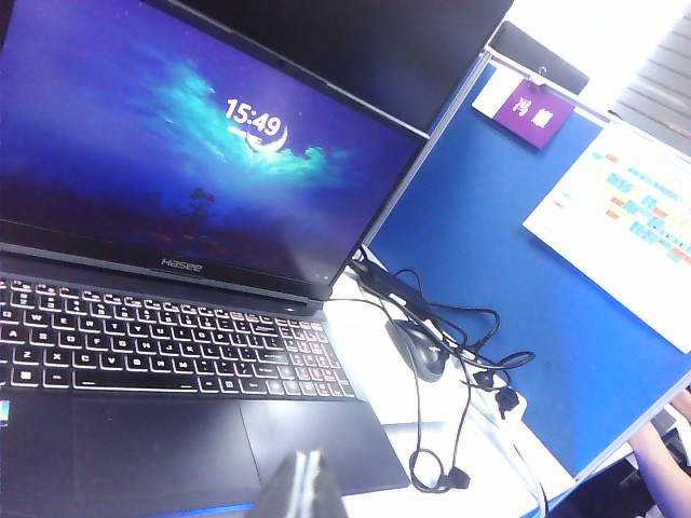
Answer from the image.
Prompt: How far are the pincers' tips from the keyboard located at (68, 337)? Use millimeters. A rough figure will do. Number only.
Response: 339

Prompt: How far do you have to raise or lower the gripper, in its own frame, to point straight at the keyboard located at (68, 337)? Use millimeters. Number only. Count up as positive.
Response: -148

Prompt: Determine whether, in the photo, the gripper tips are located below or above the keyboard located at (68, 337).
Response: below

